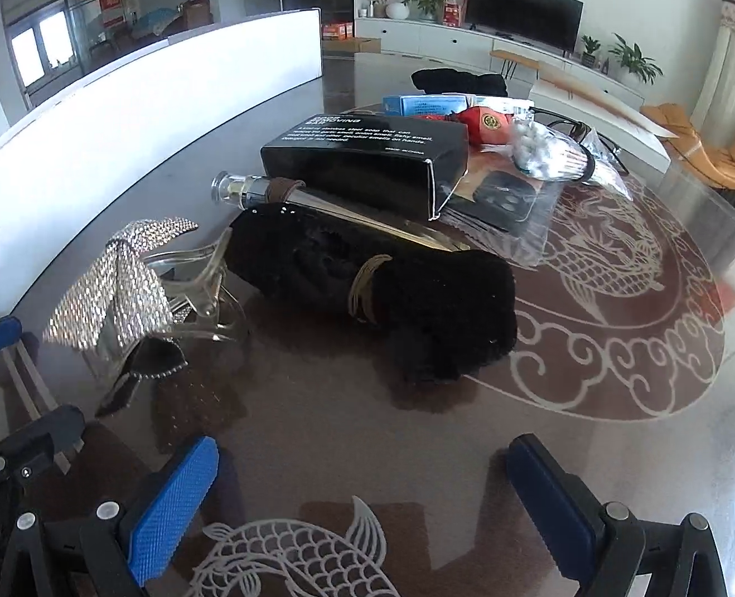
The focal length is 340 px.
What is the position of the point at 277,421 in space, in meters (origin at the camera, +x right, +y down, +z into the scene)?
(-0.032, 0.043, 0.114)

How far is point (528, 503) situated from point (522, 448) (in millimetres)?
18

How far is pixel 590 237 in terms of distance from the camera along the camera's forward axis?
0.615ft

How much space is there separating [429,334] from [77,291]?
0.104 m

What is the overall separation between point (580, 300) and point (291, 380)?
14.6 centimetres

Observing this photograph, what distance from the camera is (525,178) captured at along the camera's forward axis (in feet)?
0.658

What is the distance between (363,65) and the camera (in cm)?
43.3

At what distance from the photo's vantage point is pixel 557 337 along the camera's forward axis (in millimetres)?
139

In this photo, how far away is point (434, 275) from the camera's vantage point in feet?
0.371

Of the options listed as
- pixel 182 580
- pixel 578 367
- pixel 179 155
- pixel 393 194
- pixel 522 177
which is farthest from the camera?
pixel 179 155

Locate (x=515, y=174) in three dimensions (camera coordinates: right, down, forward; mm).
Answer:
(96, -83, 202)

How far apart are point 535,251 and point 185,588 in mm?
223

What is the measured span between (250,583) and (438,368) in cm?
9.6

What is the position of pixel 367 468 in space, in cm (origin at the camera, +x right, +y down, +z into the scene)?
(0.0, 5.6, 10.4)

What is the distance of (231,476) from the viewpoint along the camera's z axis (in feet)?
0.329

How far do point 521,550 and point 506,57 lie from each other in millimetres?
2655

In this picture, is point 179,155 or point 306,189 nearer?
point 306,189

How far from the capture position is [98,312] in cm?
6.7

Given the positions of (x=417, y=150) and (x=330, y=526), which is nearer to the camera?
(x=330, y=526)

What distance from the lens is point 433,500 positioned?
98mm

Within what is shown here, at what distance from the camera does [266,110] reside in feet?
0.997

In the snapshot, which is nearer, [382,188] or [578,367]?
[578,367]

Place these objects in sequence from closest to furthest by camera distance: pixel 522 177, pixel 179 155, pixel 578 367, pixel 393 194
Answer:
1. pixel 578 367
2. pixel 393 194
3. pixel 522 177
4. pixel 179 155
